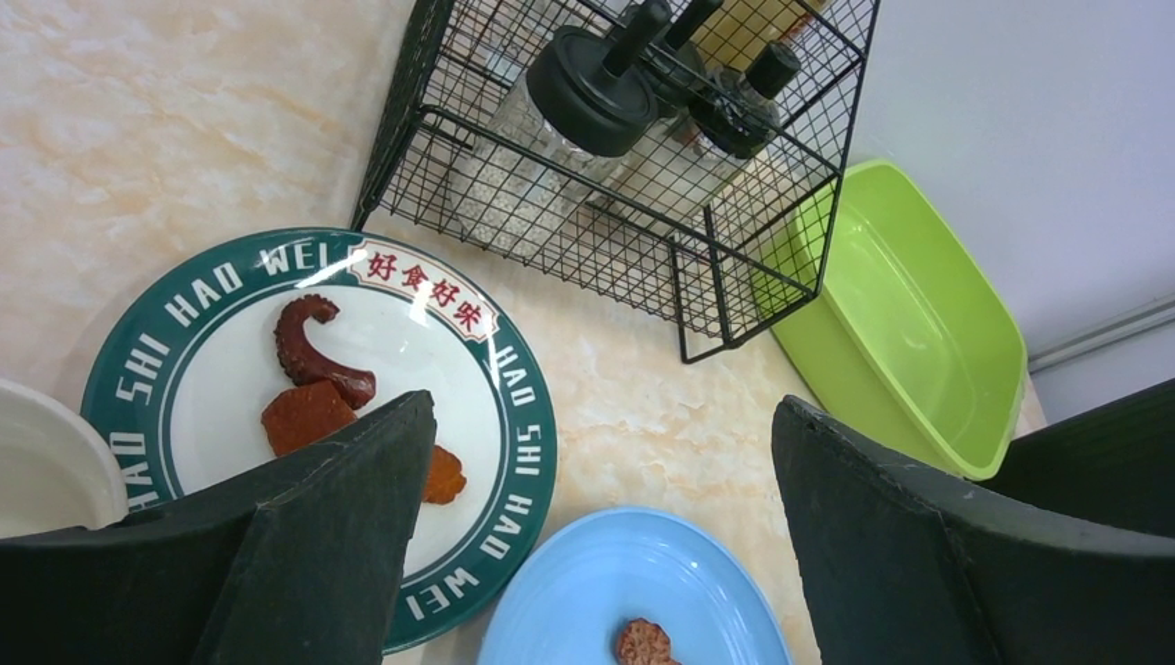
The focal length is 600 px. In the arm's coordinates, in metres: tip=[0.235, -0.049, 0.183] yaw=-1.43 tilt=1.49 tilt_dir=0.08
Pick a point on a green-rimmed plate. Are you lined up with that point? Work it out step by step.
Green-rimmed plate: pixel (184, 374)
Where the gripper would land if lowered straight down: (381, 557)
Gap right in the picture ~ -0.098 m
Gap up in the picture ~ 0.056 m
Picture right, in the arm's axes = (cos(yaw), sin(yaw)) = (cos(-1.43), sin(-1.43)) = (0.140, -0.990)
Picture up, in the arm's axes = (-sin(yaw), cos(yaw)) = (0.990, 0.140)
Move = gap right * picture right + gap up * picture up = -0.098 * (0.140, -0.990) + 0.056 * (0.990, 0.140) = (0.042, 0.105) m
Target = tip + move = (0.235, -0.049) + (0.042, 0.105) = (0.277, 0.056) m
Length of the move = sqrt(0.042**2 + 0.105**2) = 0.113 m
Lined up (within 0.02 m)? 0.113 >= 0.02, so no
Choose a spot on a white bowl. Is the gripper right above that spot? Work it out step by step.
White bowl: pixel (63, 491)
Where the gripper would land if lowered straight down: (381, 557)
Gap right in the picture ~ -0.114 m
Gap up in the picture ~ -0.004 m
Picture right, in the arm's axes = (cos(yaw), sin(yaw)) = (cos(-1.43), sin(-1.43)) = (0.140, -0.990)
Picture up, in the arm's axes = (-sin(yaw), cos(yaw)) = (0.990, 0.140)
Move = gap right * picture right + gap up * picture up = -0.114 * (0.140, -0.990) + (-0.004) * (0.990, 0.140) = (-0.020, 0.112) m
Target = tip + move = (0.235, -0.049) + (-0.020, 0.112) = (0.215, 0.063) m
Length of the move = sqrt((-0.020)**2 + 0.112**2) = 0.114 m
Lined up (within 0.02 m)? 0.114 >= 0.02, so no
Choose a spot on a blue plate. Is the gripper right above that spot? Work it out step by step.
Blue plate: pixel (629, 567)
Where the gripper would land if lowered straight down: (381, 557)
Gap right in the picture ~ 0.131 m
Gap up in the picture ~ 0.010 m
Picture right, in the arm's axes = (cos(yaw), sin(yaw)) = (cos(-1.43), sin(-1.43)) = (0.140, -0.990)
Picture up, in the arm's axes = (-sin(yaw), cos(yaw)) = (0.990, 0.140)
Move = gap right * picture right + gap up * picture up = 0.131 * (0.140, -0.990) + 0.010 * (0.990, 0.140) = (0.028, -0.128) m
Target = tip + move = (0.235, -0.049) + (0.028, -0.128) = (0.263, -0.177) m
Length of the move = sqrt(0.028**2 + (-0.128)**2) = 0.131 m
Lined up (within 0.02 m)? 0.131 >= 0.02, so no
